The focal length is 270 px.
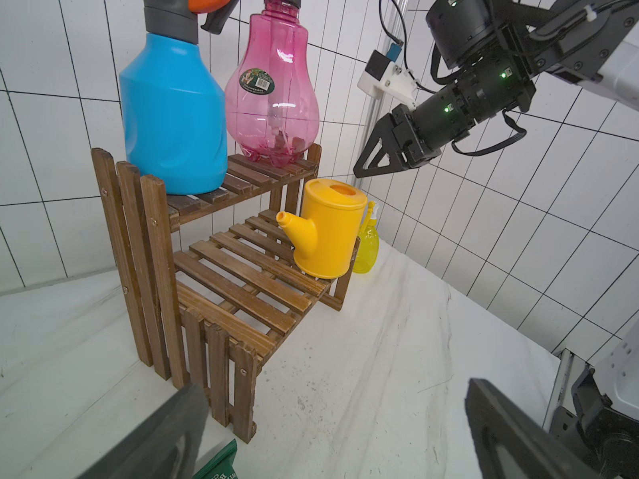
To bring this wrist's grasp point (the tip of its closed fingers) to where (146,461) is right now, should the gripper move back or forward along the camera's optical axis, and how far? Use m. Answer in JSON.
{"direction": "back", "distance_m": 0.029}

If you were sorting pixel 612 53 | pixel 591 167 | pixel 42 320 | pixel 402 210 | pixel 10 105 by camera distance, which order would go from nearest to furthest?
pixel 612 53 < pixel 10 105 < pixel 42 320 < pixel 591 167 < pixel 402 210

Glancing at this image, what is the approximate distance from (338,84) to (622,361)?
770mm

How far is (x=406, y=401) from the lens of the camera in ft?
1.417

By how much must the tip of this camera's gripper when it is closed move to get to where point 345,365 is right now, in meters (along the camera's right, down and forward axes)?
(0.043, 0.153, 0.366)

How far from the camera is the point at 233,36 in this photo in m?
0.526

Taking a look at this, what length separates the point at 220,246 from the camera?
1.357 ft

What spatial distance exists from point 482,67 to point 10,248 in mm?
693

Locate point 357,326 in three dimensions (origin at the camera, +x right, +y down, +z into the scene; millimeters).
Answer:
(78, 164, 539)

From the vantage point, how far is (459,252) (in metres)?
0.757

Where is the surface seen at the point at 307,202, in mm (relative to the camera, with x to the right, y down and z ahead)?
(-15, -48, 378)

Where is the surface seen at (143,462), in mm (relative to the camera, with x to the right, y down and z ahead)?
(-42, 50, 65)

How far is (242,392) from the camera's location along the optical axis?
0.946 ft

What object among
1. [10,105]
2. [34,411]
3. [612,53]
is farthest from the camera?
[10,105]

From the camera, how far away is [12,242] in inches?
17.10

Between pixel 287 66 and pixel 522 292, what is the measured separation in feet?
2.356

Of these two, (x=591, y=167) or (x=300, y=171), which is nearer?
(x=300, y=171)

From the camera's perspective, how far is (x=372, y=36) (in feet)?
2.513

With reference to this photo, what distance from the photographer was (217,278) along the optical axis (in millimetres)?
349

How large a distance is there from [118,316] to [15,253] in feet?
0.619

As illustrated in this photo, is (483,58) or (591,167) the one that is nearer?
(483,58)

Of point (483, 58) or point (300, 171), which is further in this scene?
point (300, 171)

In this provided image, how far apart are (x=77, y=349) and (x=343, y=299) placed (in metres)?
0.428

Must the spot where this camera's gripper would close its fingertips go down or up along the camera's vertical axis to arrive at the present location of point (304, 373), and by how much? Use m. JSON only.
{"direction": "down", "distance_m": 0.152}

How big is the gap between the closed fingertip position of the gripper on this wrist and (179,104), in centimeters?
25.0

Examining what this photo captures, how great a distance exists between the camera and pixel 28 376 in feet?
1.157

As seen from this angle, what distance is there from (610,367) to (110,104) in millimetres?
805
